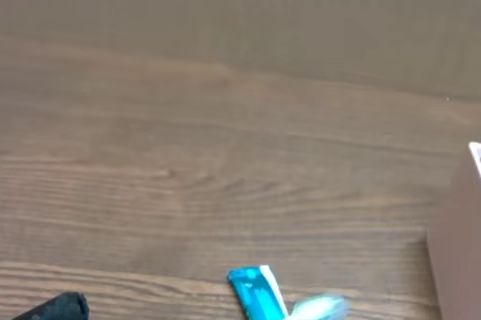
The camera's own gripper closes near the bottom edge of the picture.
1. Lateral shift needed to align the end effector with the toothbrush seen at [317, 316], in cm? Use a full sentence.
The arm's lateral step to align the jaws with the toothbrush seen at [317, 316] is 1.1 cm right.
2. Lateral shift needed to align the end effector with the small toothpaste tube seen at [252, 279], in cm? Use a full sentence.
The arm's lateral step to align the jaws with the small toothpaste tube seen at [252, 279] is 3.6 cm left.
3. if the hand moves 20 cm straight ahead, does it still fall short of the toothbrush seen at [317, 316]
no
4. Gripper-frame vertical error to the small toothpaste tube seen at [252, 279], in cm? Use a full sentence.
The gripper's vertical error to the small toothpaste tube seen at [252, 279], expressed in its own frame, is 14.0 cm down.
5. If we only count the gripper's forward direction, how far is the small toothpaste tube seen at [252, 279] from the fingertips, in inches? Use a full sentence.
The along-axis distance from the fingertips to the small toothpaste tube seen at [252, 279] works out to 6.8 in.
